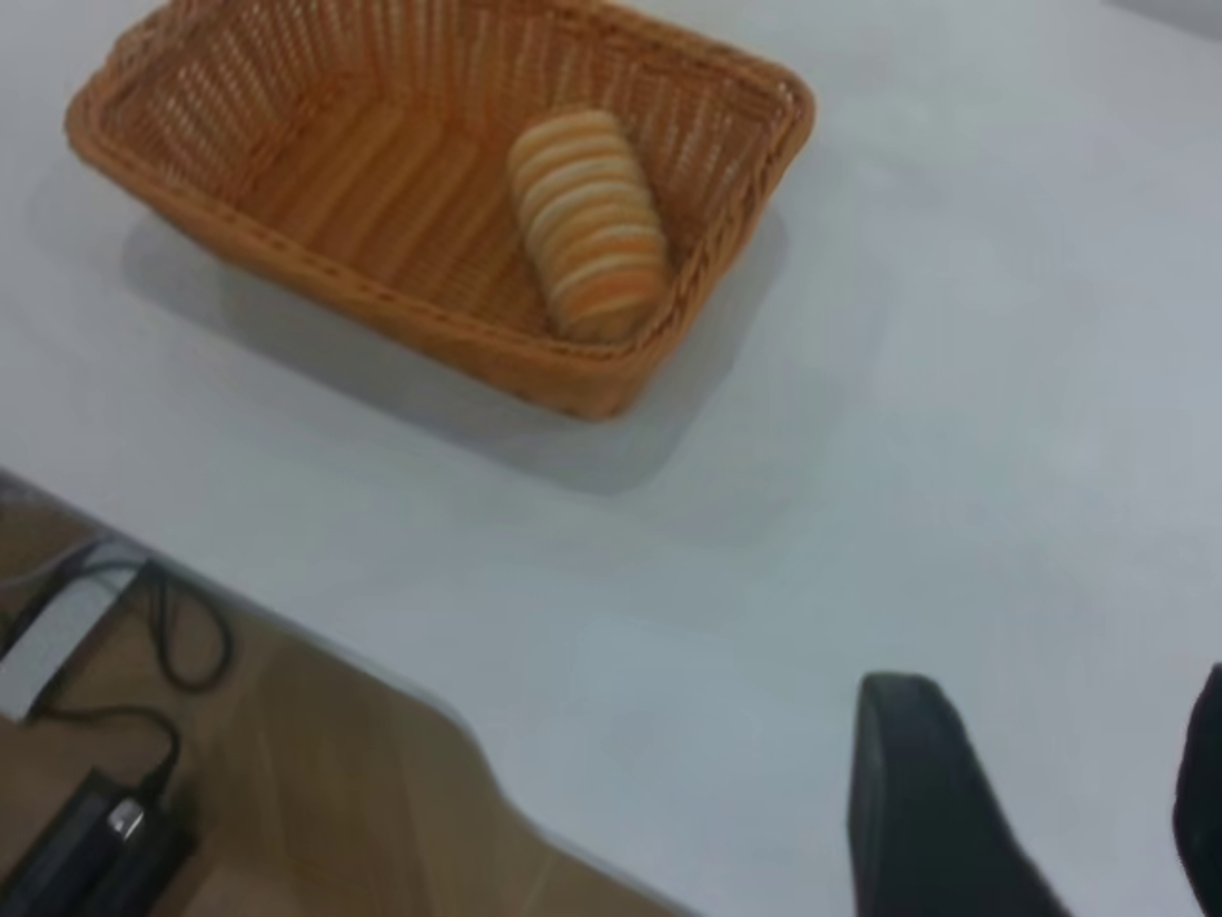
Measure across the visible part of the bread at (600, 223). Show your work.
Actual span ≈ 6.3 cm
Opposite edges: (526, 251), (653, 204)
Apparent span = √((653 − 526)² + (251 − 204)²) = 135 px
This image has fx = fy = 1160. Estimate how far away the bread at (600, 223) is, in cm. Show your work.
Distance from the camera = focal length × actual span / apparent span = 1160 × 6.3 / 135 = 54.1 cm
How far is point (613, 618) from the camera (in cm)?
49.7
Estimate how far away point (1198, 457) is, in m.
0.545
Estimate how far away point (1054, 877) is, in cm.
44.8
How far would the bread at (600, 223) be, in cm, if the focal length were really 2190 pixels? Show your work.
Distance from the camera = focal length × actual span / apparent span = 2190 × 6.3 / 135 = 102.2 cm
